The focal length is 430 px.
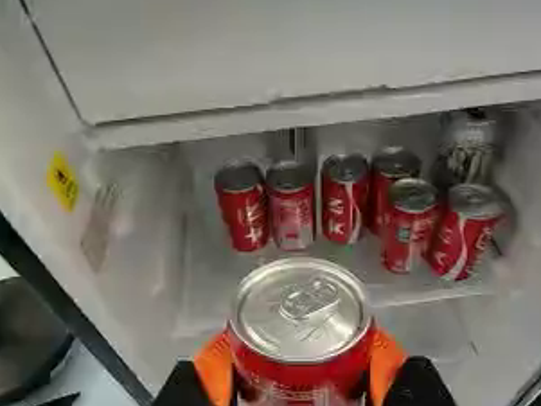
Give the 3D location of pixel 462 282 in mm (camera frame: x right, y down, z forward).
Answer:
(220, 91, 471)

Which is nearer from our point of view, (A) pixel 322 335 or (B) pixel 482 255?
(A) pixel 322 335

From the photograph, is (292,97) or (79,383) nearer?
(292,97)

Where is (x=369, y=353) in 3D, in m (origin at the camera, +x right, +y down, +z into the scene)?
(0.039, 0.059, 0.161)

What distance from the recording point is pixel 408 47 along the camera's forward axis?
28.0cm

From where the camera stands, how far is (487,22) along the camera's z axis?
0.27m

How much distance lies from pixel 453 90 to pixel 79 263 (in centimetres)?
28.1

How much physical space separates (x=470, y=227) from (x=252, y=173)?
0.784 ft

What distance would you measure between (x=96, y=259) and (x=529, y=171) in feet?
1.35

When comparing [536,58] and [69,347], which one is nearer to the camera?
[536,58]

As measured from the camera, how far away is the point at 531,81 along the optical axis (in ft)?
1.01

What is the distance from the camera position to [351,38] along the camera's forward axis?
0.890ft

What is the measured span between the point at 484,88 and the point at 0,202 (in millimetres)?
312

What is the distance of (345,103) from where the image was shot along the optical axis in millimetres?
312

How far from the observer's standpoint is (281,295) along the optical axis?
170 mm

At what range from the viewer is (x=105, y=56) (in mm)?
267

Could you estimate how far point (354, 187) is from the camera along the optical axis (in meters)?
0.48

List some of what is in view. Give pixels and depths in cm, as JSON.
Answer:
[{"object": "silvery can", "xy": [470, 146], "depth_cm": 45.1}]
